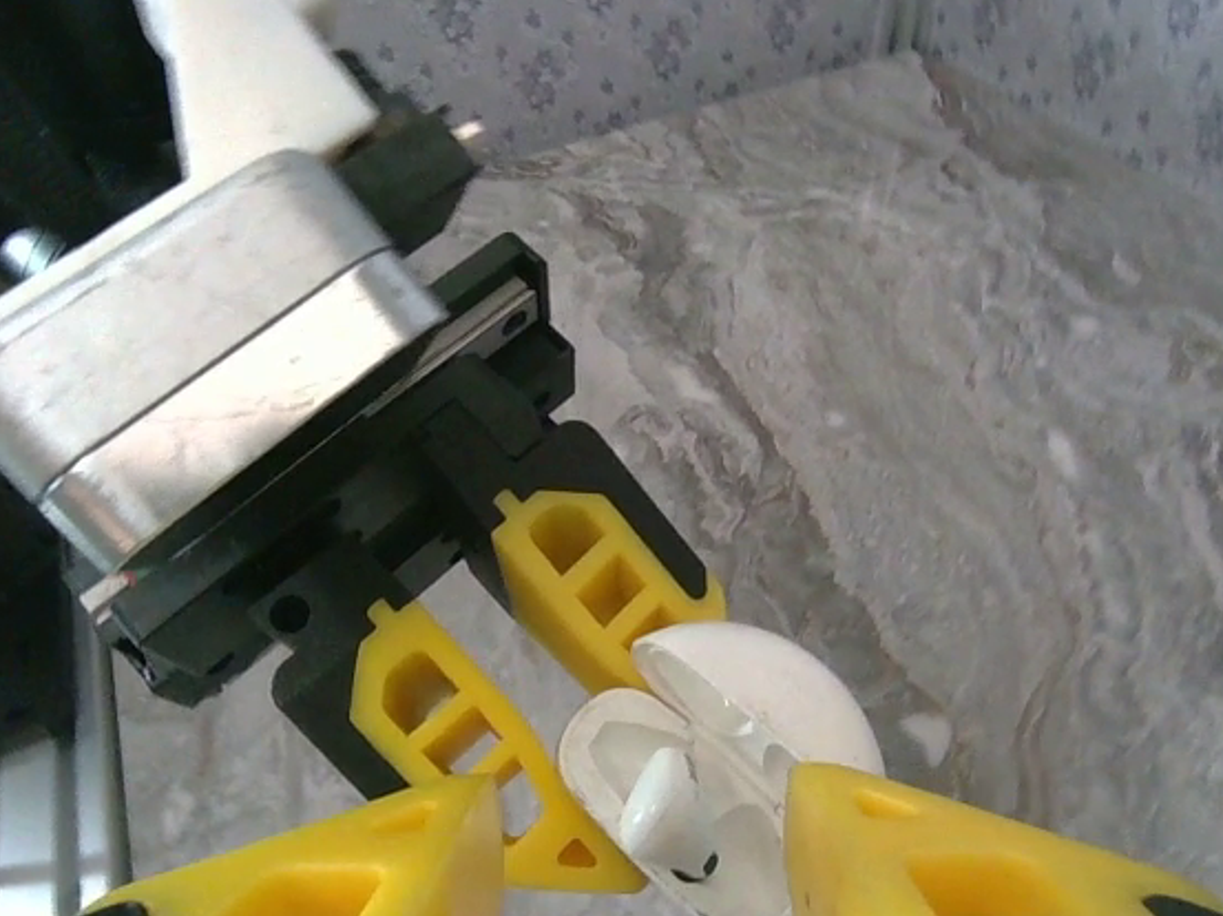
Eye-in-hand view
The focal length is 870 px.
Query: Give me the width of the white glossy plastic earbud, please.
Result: Close to 1.3 centimeters.
